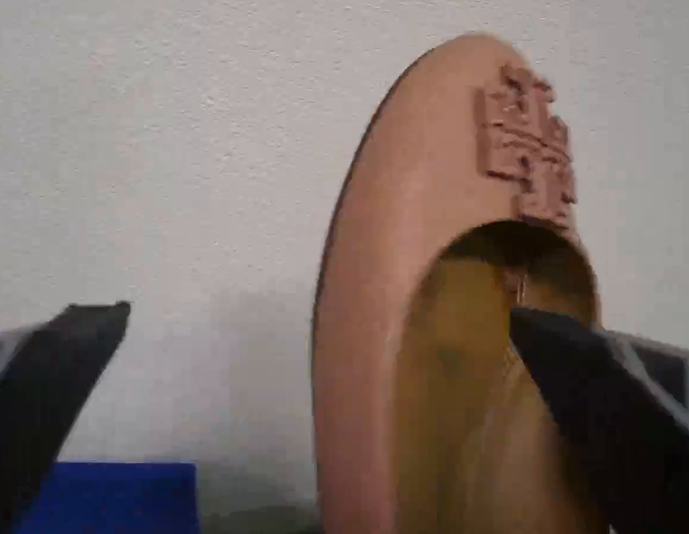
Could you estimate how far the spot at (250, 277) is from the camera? 42.9 cm
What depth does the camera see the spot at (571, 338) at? 9.6 cm
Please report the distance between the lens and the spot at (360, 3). 35.6 cm
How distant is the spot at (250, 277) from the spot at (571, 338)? 35.0 cm
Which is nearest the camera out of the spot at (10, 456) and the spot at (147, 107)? the spot at (10, 456)
